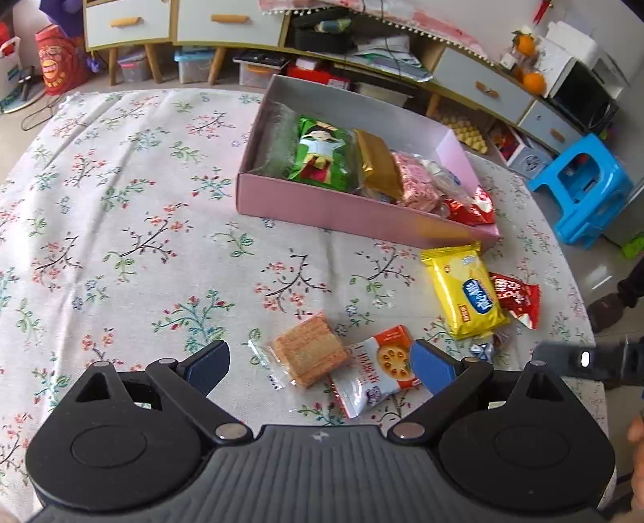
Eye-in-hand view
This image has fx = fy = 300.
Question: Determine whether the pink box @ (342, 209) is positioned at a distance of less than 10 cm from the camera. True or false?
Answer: false

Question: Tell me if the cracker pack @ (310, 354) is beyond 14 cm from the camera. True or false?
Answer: true

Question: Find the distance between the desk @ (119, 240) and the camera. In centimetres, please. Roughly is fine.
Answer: 20 cm

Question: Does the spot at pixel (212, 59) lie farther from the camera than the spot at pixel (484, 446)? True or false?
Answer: true

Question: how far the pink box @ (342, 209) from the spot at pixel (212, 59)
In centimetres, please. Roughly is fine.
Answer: 102 cm

